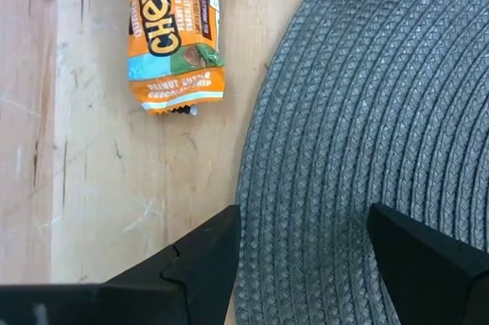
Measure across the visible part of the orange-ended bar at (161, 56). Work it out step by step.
True size ≈ 3.4 cm
Opposite edges: (128, 56), (220, 56)
Size in pixels = 220 − 128 = 92 px
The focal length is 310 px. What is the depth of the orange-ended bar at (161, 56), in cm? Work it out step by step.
Distance from the camera = focal length × true size ÷ size in pixels = 310 × 3.4 ÷ 92 = 11.5 cm
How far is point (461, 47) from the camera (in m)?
0.119
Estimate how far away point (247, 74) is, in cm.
12.2
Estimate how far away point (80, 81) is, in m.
0.125
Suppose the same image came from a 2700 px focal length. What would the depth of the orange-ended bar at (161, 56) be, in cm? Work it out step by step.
Distance from the camera = focal length × true size ÷ size in pixels = 2700 × 3.4 ÷ 92 = 99.8 cm
